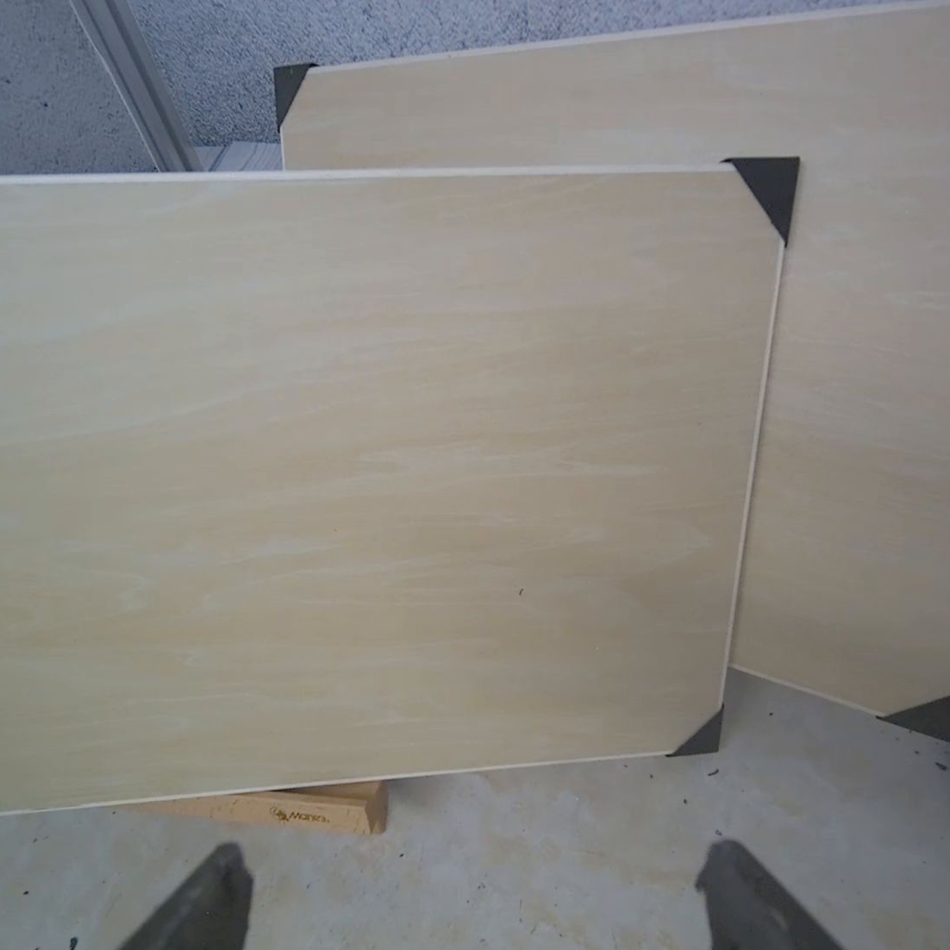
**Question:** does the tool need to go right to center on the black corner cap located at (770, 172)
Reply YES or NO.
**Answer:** YES.

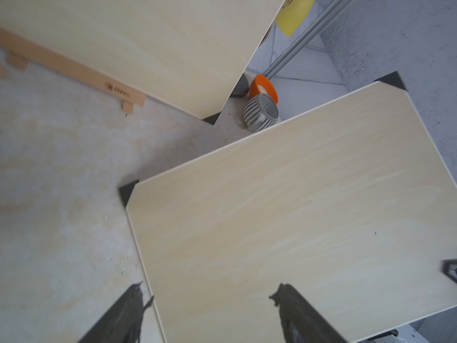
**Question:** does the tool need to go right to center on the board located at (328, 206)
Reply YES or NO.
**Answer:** YES.

